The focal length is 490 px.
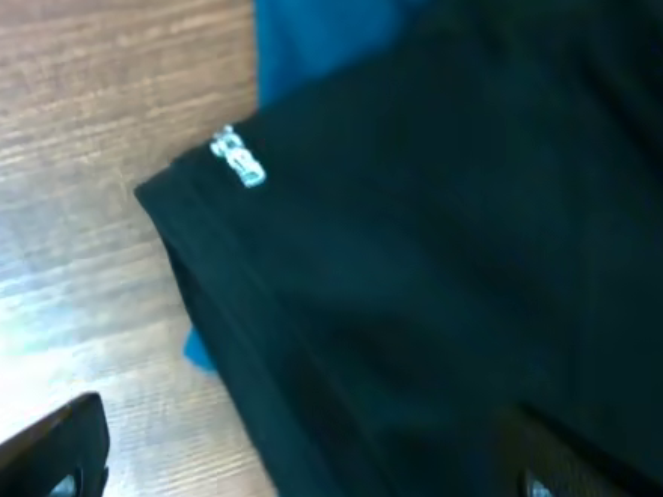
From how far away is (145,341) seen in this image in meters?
0.16

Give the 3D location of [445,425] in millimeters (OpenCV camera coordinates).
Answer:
(36, 56, 158)

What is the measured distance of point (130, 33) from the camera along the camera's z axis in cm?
16.4

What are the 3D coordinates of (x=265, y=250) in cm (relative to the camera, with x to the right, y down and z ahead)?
(-2.1, 0.1, 15.4)

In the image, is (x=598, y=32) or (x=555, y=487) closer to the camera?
(x=555, y=487)

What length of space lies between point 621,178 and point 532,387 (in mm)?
78

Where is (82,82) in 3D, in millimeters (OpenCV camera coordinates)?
(-86, -57, 162)

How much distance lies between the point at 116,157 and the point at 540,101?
147mm

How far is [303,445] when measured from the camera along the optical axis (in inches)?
6.01

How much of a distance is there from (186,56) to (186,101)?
0.02 m

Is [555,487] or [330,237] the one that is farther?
[330,237]

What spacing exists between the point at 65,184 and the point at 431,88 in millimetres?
129

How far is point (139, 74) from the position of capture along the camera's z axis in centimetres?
16.4

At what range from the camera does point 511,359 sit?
0.16m

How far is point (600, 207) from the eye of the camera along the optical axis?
0.559 ft

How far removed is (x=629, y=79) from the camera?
17.3cm

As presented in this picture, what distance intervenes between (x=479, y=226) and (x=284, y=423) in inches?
3.56

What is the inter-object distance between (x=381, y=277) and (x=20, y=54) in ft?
0.47

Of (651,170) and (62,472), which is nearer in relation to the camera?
(62,472)

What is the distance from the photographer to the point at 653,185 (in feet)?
0.57

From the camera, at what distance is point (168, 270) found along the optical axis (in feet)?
0.54
